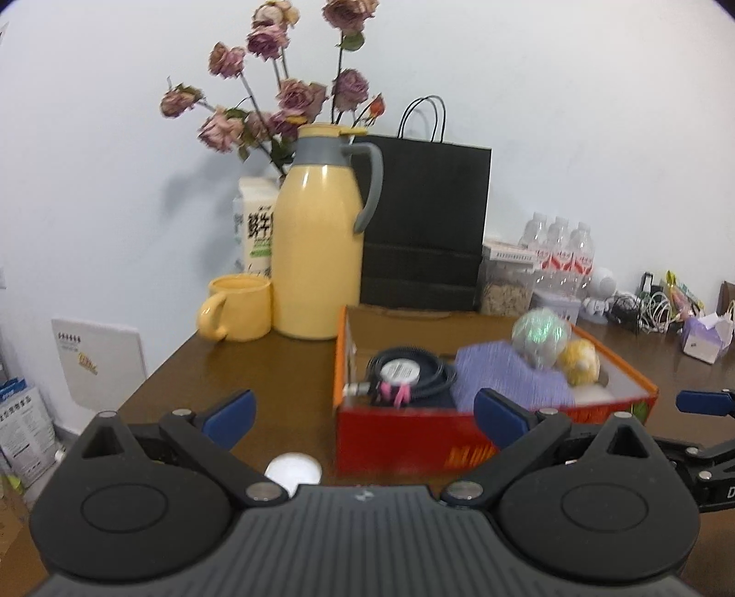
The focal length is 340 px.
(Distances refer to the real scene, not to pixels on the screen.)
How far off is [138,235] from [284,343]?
55.9 cm

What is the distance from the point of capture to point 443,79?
23.74 inches

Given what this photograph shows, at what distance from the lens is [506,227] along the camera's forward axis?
70.3 centimetres

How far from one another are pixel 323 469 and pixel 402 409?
8.8 centimetres

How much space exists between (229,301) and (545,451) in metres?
0.450

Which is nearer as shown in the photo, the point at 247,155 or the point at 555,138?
the point at 247,155

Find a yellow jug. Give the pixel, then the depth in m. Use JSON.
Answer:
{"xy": [317, 247], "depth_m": 0.465}

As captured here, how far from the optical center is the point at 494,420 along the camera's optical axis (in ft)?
0.383

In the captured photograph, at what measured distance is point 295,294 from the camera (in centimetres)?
48.5

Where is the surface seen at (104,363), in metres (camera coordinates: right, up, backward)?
(-0.799, -0.173, -0.818)

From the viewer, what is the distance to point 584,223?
69.1cm

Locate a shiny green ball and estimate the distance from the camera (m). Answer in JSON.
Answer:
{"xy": [542, 335], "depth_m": 0.323}

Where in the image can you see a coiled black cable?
[409, 374]

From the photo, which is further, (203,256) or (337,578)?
(203,256)

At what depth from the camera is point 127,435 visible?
0.070 m

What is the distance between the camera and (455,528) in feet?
0.160

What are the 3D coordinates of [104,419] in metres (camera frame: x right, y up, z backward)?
(-0.075, -0.032, -0.074)

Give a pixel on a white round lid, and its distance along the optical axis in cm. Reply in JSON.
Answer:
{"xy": [293, 471], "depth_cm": 23.4}

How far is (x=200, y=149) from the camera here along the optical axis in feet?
2.145

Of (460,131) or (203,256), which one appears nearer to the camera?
(460,131)

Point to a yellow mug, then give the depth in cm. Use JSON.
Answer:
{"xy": [237, 307], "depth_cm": 45.9}

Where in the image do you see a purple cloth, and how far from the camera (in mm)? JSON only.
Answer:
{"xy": [510, 381], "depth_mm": 319}

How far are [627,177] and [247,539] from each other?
0.990 meters
